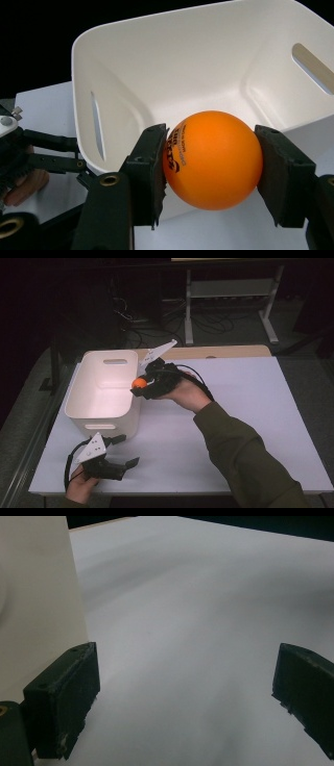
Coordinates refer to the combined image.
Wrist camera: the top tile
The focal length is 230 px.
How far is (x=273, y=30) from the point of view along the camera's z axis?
0.29m

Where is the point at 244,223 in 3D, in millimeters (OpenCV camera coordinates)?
(90, 114, 254)

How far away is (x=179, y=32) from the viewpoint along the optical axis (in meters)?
0.28

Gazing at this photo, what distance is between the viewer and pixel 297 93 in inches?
11.33

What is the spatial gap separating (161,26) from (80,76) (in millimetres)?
112

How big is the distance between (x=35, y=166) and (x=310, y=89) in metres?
0.32

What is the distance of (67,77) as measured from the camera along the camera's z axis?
108.0 cm

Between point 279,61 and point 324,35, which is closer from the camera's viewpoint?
point 324,35

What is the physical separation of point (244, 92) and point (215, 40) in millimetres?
111

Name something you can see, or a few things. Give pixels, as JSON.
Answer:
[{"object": "orange ball", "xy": [212, 159]}]

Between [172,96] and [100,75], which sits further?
[172,96]

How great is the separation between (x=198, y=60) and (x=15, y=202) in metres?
0.27

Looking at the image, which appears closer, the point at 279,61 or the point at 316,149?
the point at 316,149

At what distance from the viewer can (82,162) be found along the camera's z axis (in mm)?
229

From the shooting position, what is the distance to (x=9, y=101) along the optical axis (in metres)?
1.11

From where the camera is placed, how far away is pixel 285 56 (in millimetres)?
291

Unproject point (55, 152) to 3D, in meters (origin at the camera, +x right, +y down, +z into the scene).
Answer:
(-0.155, 0.039, 0.332)

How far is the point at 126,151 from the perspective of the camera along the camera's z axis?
0.984 ft
